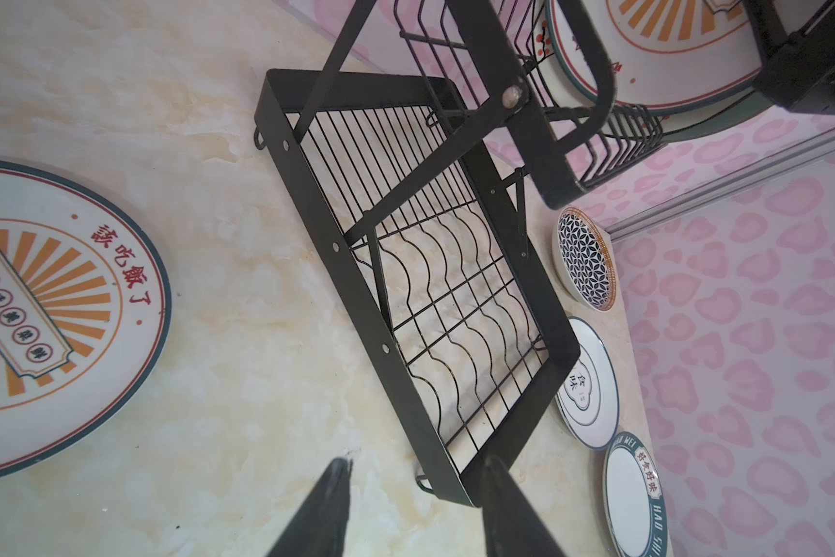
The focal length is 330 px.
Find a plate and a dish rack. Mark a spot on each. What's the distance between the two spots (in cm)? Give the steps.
Plate: pixel (65, 292), depth ≈ 21.7 cm
Dish rack: pixel (363, 170), depth ≈ 39.7 cm
Gap in the image plane ≈ 21.9 cm
Depth gap = 39.7 − 21.7 = 18.0 cm
Distance = √(gap in the image plane² + depth gap²) = √(21.9² + 18.0²) = 28.3 cm
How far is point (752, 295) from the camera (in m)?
0.64
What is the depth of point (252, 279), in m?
0.29
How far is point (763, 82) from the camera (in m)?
0.18
